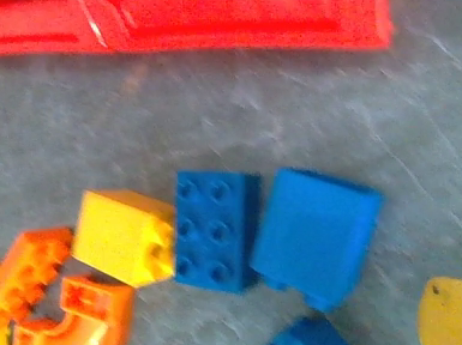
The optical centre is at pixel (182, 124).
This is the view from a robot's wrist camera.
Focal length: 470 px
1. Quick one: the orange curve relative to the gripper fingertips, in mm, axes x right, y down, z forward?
(-55, 68, 146)
